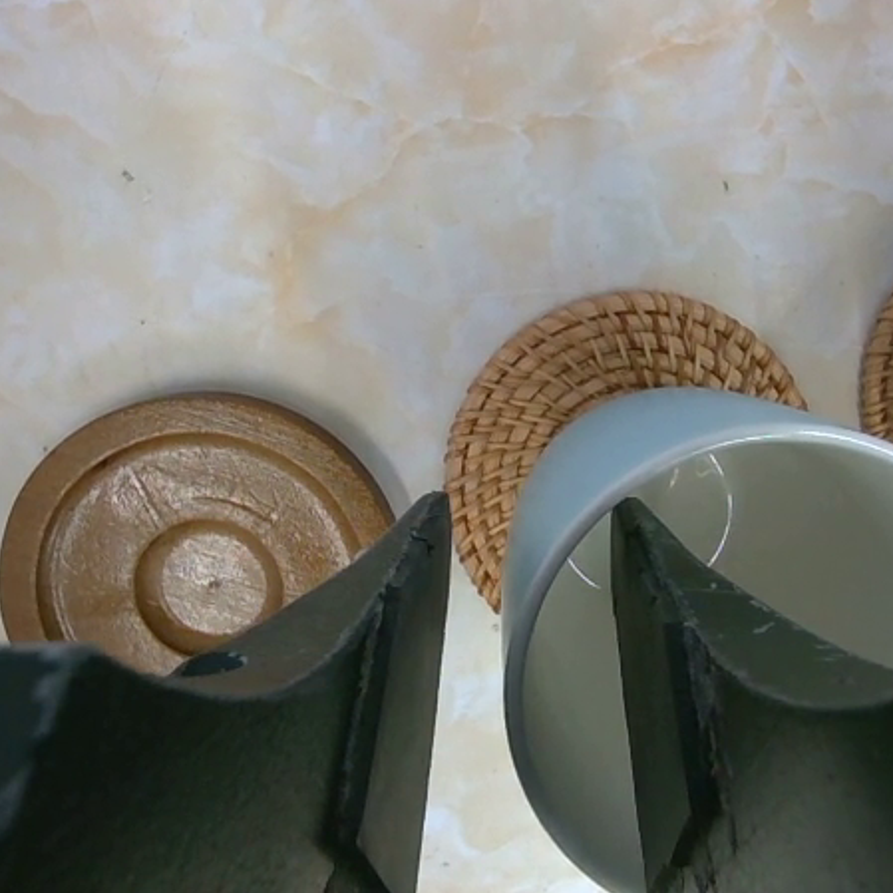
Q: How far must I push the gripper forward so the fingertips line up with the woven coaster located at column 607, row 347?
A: 70 millimeters.
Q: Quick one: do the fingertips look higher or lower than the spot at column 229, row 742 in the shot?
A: Higher.
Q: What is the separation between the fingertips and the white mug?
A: 67 millimeters.
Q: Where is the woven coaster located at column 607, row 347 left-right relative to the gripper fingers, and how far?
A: 20 millimeters to the right.
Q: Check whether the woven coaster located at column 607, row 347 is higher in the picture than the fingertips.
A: Yes.
